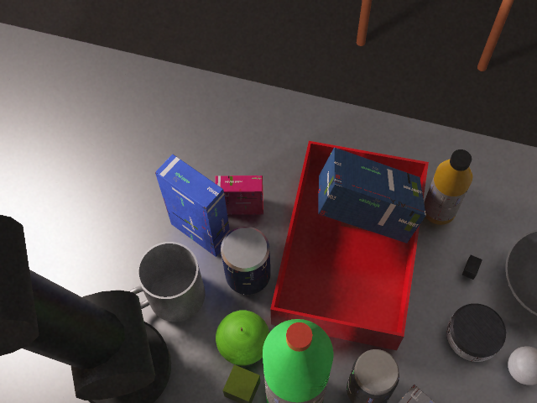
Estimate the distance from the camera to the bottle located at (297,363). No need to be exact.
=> 88 cm.
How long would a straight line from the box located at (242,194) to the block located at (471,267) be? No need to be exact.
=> 39 cm.
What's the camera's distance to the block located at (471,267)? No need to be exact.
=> 119 cm.
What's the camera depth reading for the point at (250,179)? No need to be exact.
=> 120 cm.
